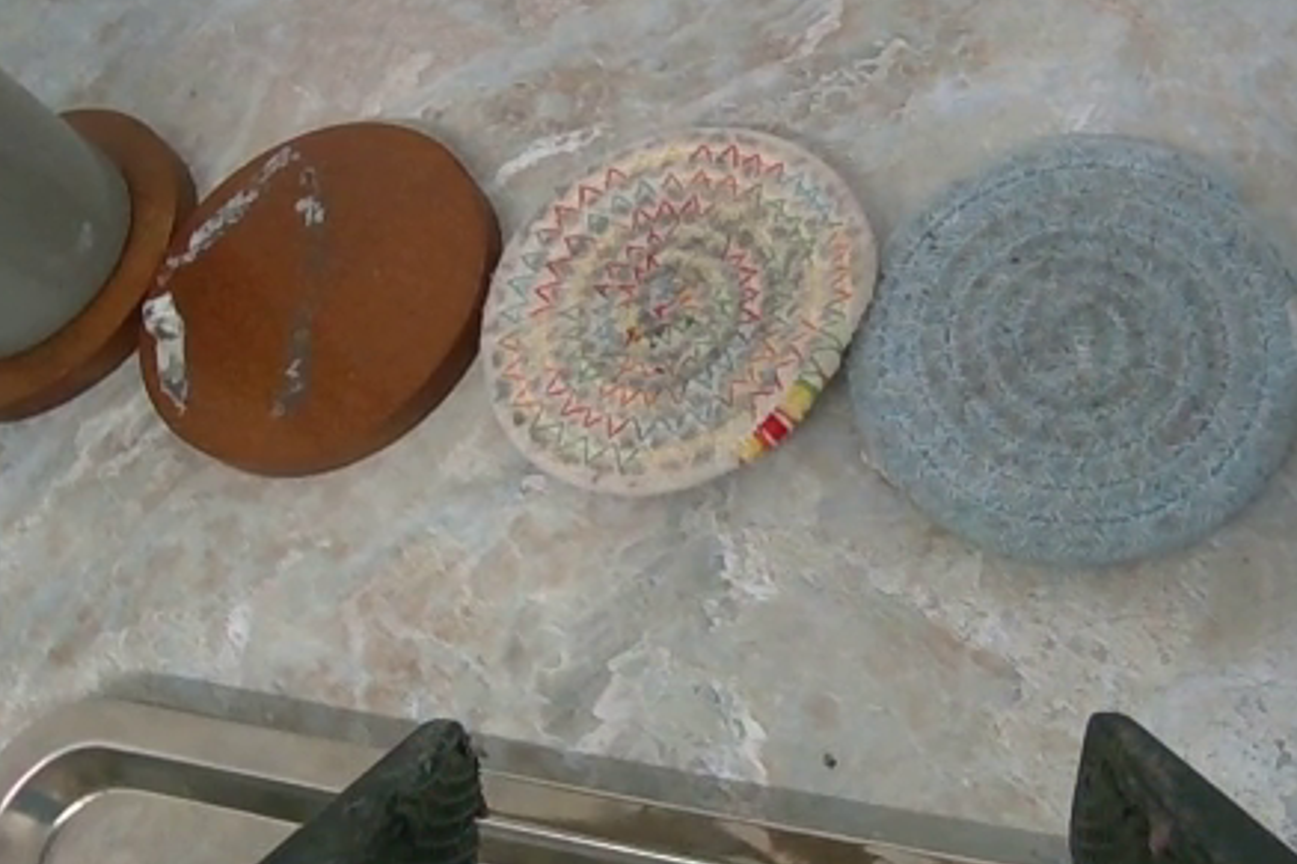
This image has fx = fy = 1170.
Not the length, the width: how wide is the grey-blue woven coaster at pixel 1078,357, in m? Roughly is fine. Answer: around 0.10 m
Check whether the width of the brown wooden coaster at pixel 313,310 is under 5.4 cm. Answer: no
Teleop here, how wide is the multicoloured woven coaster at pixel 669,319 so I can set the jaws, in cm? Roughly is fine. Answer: around 11 cm
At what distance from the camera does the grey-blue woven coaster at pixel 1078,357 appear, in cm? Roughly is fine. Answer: around 27 cm
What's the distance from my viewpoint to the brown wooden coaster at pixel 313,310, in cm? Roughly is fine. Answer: around 32 cm
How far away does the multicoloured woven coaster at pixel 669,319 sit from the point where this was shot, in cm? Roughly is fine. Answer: around 30 cm
